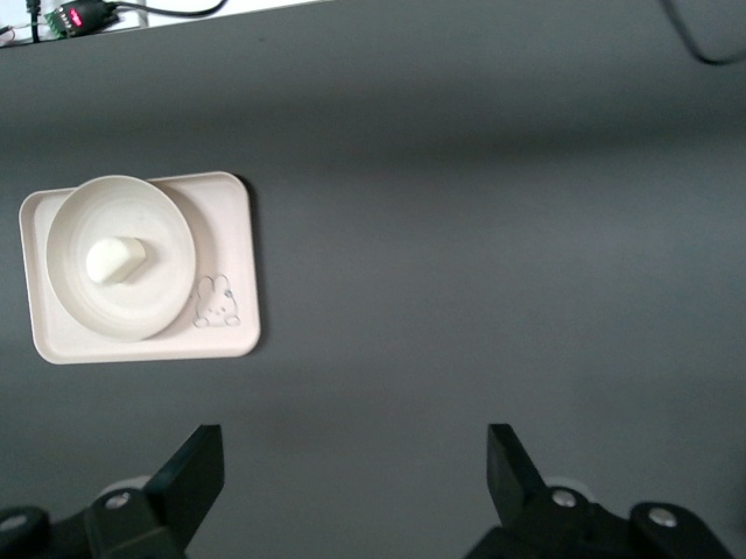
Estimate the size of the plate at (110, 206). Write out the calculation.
Physical size ≈ 19.5 cm
Edge pixels: (65, 202), (178, 314)
Apparent size = √((178 - 65)² + (314 - 202)²) = 159 px
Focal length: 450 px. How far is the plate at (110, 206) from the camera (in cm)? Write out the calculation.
Depth = focal length · physical size / apparent size = 450 · 19.5 / 159 = 55.2 cm
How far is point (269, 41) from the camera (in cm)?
52.5
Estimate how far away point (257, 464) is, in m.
0.56
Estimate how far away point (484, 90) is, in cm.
49.9
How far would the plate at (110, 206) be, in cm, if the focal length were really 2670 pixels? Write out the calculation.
Depth = focal length · physical size / apparent size = 2670 · 19.5 / 159 = 327.5 cm
